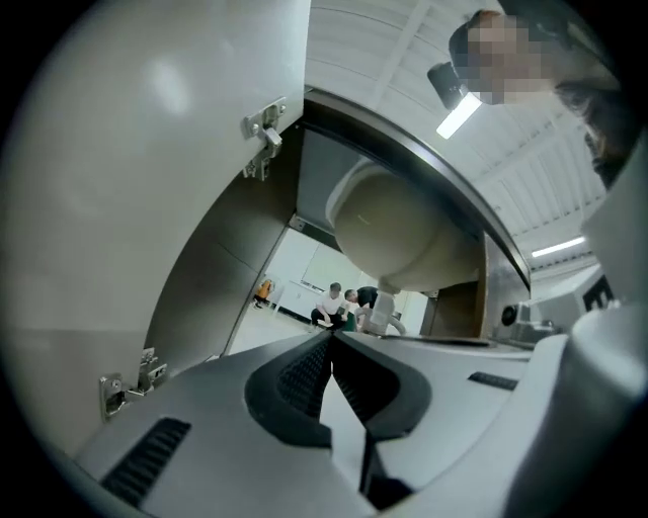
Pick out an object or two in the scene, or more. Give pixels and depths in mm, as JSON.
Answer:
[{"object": "sink bowl", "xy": [395, 228], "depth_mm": 302}]

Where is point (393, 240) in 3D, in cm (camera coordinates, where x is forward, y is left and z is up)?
(31.8, -14.6, 4.1)

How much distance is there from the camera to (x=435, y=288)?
0.388m

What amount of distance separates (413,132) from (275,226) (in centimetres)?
39.4

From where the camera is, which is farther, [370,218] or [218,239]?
[370,218]

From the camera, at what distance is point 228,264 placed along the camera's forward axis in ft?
0.805

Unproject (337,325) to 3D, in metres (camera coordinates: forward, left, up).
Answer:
(2.733, -0.207, -1.244)

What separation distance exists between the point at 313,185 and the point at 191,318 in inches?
16.41

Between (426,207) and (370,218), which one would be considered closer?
(426,207)

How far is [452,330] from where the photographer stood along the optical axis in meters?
0.484

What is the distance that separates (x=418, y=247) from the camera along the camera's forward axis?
0.992 ft

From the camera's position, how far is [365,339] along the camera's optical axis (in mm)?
96

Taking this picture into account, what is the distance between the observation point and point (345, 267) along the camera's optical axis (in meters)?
4.358

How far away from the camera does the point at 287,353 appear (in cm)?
7.1

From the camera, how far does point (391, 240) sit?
0.320 meters

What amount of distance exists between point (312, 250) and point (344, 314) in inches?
80.27

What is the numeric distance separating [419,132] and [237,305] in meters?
0.558

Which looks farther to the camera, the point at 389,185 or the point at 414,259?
the point at 414,259
